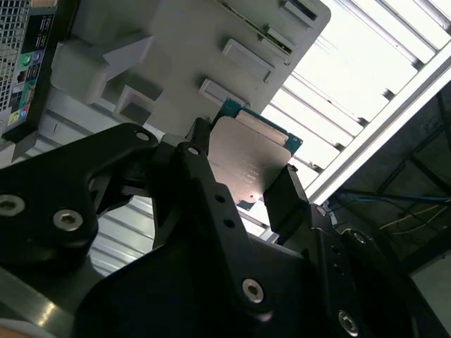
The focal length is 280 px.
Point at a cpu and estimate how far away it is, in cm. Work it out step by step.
Position in the image: (247, 151)
Endpoints: (211, 128), (276, 177)
Size in the image = √((276 − 211)² + (177 − 128)²) = 81 px
True size ≈ 4.3 cm
Distance = focal length × true size ÷ size in the image = 280 × 4.3 ÷ 81 = 14.9 cm
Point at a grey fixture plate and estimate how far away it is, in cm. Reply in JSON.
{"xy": [184, 41], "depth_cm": 28.7}
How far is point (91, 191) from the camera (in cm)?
8.0
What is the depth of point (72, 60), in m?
0.17
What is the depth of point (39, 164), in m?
0.07
